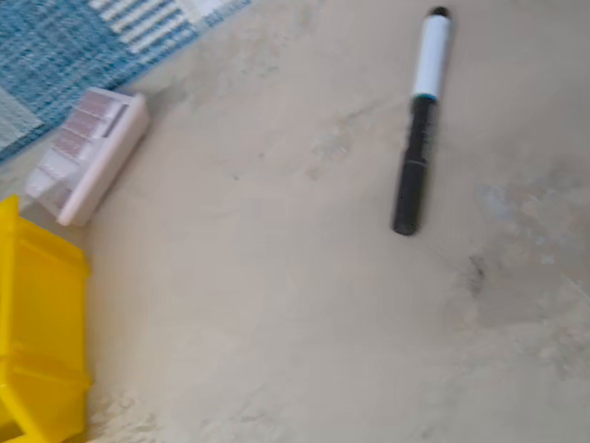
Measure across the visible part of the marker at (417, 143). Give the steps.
Actual size ≈ 14.7 cm
Opposite edges: (403, 235), (439, 6)
Apparent size = sqrt((439 - 403)^2 + (235 - 6)^2) = 232 px
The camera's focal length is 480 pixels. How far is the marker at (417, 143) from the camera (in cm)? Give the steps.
Distance = focal length * actual size / apparent size = 480 * 14.7 / 232 = 30.4 cm
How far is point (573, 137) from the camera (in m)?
0.256
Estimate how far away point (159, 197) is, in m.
0.396
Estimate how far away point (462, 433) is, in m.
0.231
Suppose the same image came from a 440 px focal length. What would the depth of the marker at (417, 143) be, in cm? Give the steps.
Distance = focal length * actual size / apparent size = 440 * 14.7 / 232 = 27.9 cm
